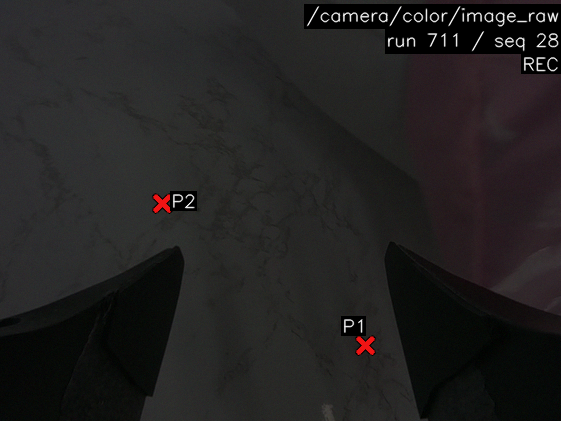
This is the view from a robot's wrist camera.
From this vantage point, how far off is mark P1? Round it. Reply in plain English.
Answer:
Mark P1 sits about 28 cm away.
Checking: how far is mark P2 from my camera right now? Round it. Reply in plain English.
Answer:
The depth is 33 cm.
